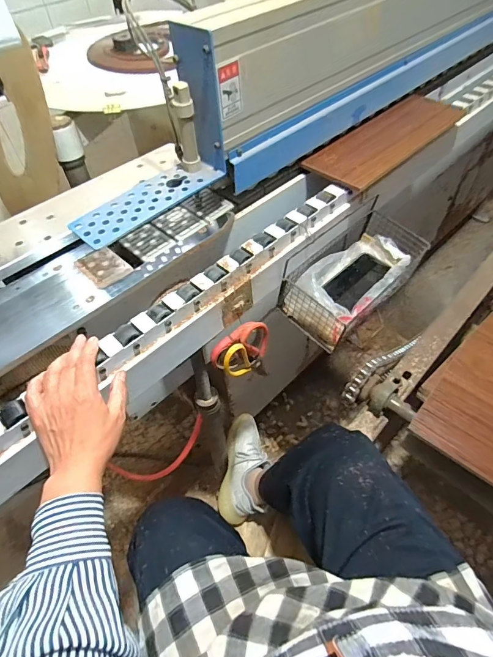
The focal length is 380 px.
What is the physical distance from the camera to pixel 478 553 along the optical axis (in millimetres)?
1134

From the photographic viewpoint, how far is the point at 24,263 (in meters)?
0.555

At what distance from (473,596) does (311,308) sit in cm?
42.5

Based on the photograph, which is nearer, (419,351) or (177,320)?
(177,320)

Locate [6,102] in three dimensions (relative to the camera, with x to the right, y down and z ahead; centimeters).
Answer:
(-63.8, -60.1, 102.0)

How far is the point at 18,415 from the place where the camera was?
16.68 inches

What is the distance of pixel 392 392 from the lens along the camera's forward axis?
0.710 meters

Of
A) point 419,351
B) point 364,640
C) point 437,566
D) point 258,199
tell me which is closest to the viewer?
point 364,640

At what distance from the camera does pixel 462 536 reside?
1.165 metres

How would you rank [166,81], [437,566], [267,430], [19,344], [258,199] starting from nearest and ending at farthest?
[437,566], [166,81], [258,199], [19,344], [267,430]

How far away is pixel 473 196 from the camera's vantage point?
1.820 m

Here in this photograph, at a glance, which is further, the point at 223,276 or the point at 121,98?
the point at 121,98

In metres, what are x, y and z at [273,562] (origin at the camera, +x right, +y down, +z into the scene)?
(0.035, 0.307, 0.503)

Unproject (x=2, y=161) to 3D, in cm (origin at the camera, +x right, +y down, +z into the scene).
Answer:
(-73.3, -50.2, 115.1)

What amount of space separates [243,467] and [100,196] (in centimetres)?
66.3

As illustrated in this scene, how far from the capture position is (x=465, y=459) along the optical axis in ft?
1.784

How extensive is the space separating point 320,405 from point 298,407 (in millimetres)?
83

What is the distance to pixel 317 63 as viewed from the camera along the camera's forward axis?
0.608m

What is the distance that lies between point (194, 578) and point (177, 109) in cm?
62.0

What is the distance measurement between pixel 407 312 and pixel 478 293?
0.822 metres

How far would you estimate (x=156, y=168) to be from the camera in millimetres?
682

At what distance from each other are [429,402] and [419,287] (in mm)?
1324

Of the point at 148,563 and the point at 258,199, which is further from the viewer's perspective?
the point at 258,199
